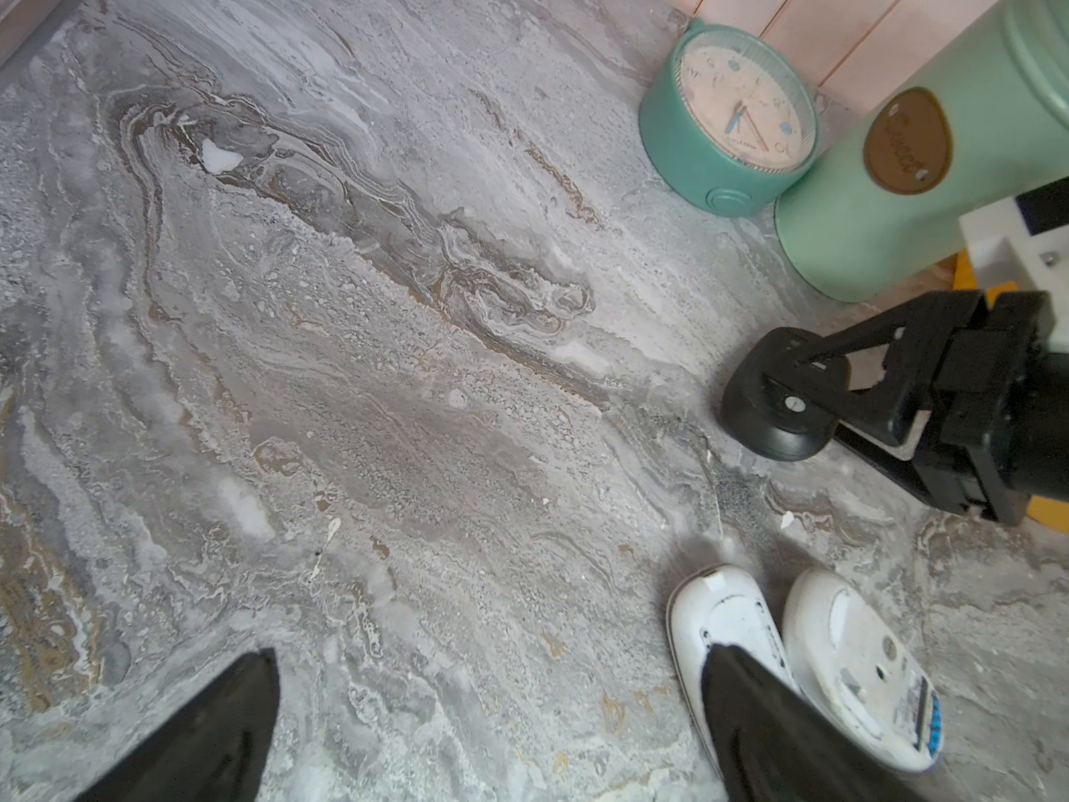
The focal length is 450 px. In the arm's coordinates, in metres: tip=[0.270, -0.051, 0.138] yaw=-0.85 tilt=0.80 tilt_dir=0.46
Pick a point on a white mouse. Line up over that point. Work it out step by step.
White mouse: pixel (729, 610)
Spot straight below the gripper: (422, 605)
Error right in the image ~ 0.148 m
Error up in the image ~ -0.003 m
Image right, in the arm's axes = (cos(yaw), sin(yaw)) = (cos(-0.85), sin(-0.85)) = (0.660, -0.751)
Image up, in the arm's axes = (-sin(yaw), cos(yaw)) = (0.751, 0.660)
Move = error right * image right + error up * image up = 0.148 * (0.660, -0.751) + (-0.003) * (0.751, 0.660) = (0.095, -0.113) m
New position = tip + move = (0.270, -0.051) + (0.095, -0.113) = (0.365, -0.164) m
Distance to move = sqrt(0.095**2 + (-0.113)**2) = 0.148 m
Lined up already (within 0.02 m)? 0.148 >= 0.02, so no
